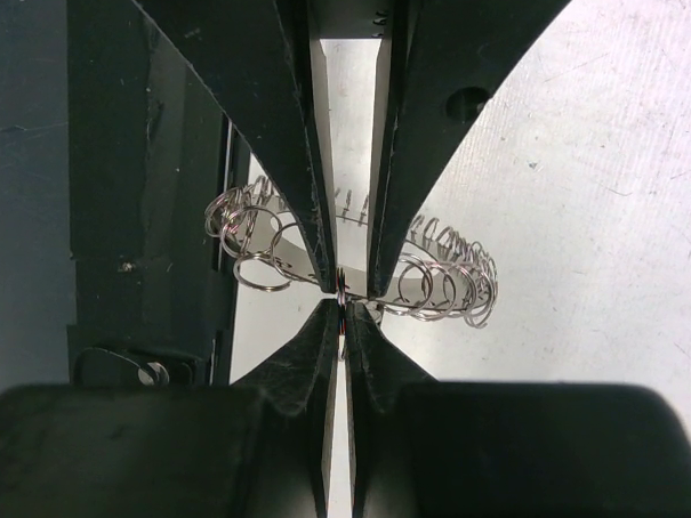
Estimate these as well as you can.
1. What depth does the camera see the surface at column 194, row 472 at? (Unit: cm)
I'd estimate 3.0 centimeters.
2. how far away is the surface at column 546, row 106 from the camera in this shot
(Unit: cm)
About 33.2 centimeters from the camera.
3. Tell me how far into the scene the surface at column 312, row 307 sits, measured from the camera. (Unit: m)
Approximately 0.397 meters.
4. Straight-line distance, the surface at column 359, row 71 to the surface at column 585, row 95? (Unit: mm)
It comes to 169 millimeters.
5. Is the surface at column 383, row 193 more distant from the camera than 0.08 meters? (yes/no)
yes
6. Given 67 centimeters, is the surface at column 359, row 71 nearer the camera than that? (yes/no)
yes
